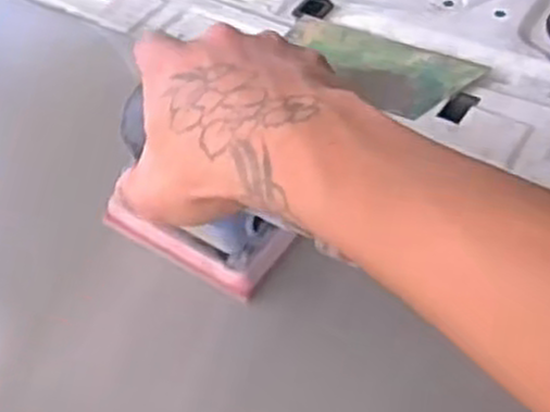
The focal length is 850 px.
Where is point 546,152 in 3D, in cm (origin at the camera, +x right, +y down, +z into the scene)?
(16.4, -3.2, 50.9)

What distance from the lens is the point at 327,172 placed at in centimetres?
29.5

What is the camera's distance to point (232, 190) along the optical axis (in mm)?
326

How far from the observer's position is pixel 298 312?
1.378ft

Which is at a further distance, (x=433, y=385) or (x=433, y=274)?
(x=433, y=385)

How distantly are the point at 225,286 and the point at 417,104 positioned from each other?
192mm

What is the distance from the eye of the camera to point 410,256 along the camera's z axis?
0.871 feet

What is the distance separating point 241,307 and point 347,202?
0.156 metres

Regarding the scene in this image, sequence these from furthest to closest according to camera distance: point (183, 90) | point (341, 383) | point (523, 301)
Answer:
point (341, 383), point (183, 90), point (523, 301)

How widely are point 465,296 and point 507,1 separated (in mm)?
422

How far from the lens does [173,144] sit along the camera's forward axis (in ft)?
1.163

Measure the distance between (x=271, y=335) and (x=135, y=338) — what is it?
7.0cm

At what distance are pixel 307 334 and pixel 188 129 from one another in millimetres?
124

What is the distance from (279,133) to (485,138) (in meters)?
0.240

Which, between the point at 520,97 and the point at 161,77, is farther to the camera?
the point at 520,97

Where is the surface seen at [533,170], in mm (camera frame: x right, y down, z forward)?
(151, -21, 494)

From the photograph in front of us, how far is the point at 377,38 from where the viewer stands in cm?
60.1

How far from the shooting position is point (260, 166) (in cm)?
31.0

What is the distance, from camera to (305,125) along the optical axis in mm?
311

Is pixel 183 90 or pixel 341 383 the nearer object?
pixel 183 90

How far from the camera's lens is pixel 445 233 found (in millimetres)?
260

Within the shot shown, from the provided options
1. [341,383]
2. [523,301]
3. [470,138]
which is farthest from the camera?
[470,138]

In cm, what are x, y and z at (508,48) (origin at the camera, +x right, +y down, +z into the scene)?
(16.0, -10.8, 57.5)
